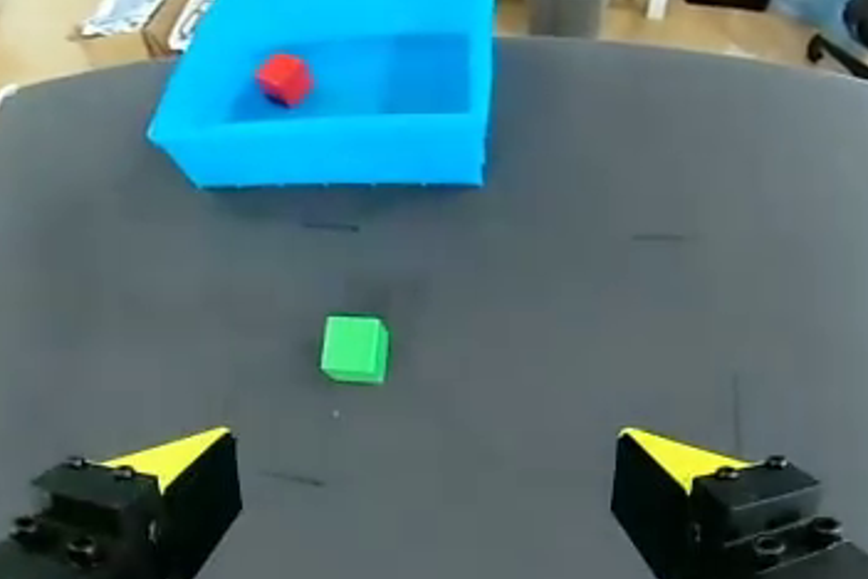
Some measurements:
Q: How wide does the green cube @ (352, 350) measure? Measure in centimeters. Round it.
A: ~4 centimeters
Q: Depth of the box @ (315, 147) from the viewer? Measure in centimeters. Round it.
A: ~31 centimeters
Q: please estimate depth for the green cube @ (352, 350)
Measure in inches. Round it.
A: ~11 inches
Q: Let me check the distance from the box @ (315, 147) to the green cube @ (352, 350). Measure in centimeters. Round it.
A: ~13 centimeters
